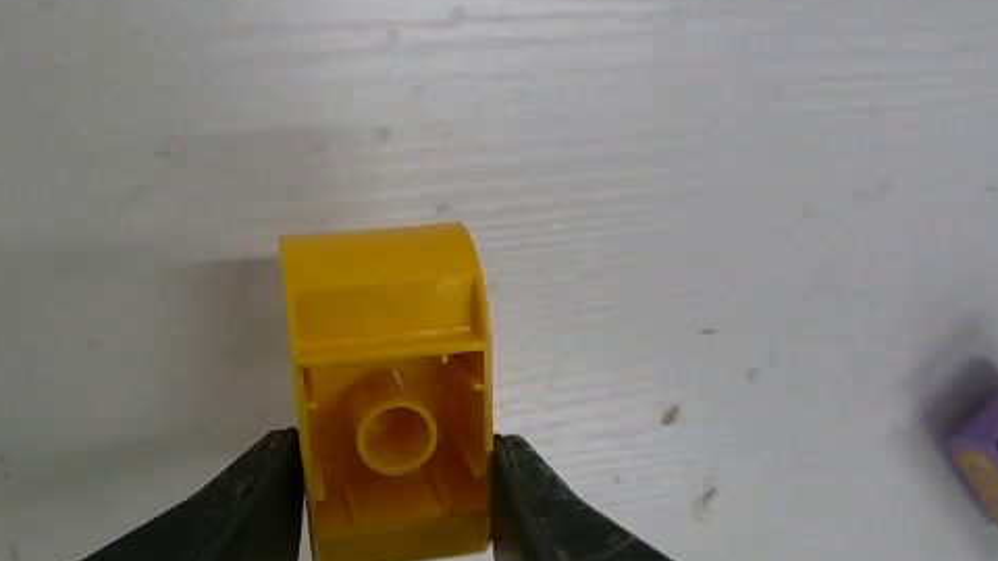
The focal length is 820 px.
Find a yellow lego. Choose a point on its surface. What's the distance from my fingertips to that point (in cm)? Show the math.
Where the fingertips would meet: pixel (394, 451), depth ~ 14.9 cm
Yellow lego: pixel (385, 304), depth ~ 12.8 cm
Ahead = object depth - fingertip depth = 12.8 - 14.9 = -2.1 cm
Right of the fingertips ~ -0.1 cm
Down from the fingertips ~ -2.5 cm
Total distance = sqrt(ahead**2 + right**2 + down**2) = sqrt((-2.1)**2 + (-0.1)**2 + (-2.5)**2) = 3.3 cm
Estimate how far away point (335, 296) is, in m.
0.126
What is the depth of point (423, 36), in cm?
16.6
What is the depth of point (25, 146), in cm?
15.1
